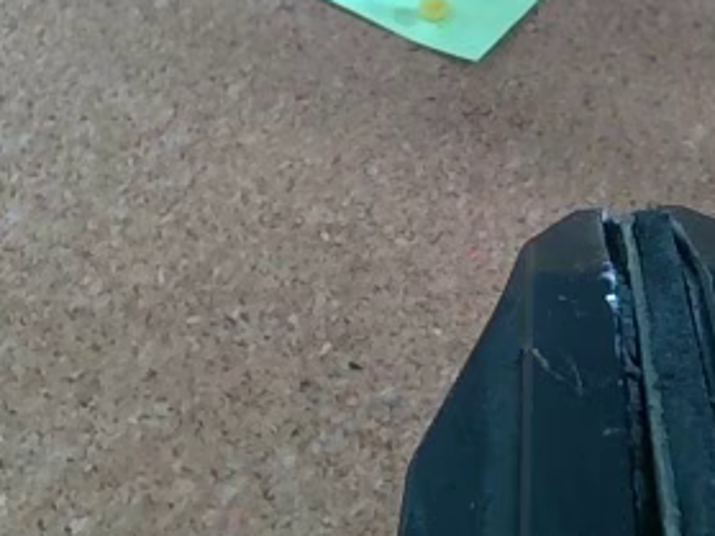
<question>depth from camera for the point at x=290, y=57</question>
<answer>The z-distance from the camera to the point at x=290, y=57 is 0.226 m.</answer>
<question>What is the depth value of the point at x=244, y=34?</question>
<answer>Seen from the camera, the point at x=244, y=34 lies at a depth of 0.231 m.</answer>
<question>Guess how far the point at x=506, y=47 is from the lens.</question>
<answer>From where the picture was taken, the point at x=506, y=47 is about 0.229 m away.</answer>
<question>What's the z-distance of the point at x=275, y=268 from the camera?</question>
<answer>Measured from the camera, the point at x=275, y=268 is 0.191 m away.</answer>
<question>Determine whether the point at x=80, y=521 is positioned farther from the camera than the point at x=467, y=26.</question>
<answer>No</answer>
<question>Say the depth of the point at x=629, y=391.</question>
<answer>The range from the camera to the point at x=629, y=391 is 0.065 m.</answer>
